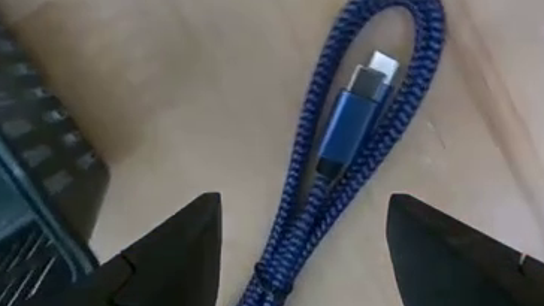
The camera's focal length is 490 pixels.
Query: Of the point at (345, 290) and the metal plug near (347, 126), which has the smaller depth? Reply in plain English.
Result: The metal plug near (347, 126), it seems.
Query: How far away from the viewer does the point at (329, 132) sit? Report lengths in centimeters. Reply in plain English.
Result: I'd estimate 12.6 cm.
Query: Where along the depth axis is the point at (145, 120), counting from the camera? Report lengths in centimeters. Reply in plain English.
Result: I'd say 13.6 cm.
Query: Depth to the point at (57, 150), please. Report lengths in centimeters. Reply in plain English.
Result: It's about 11.0 cm away.
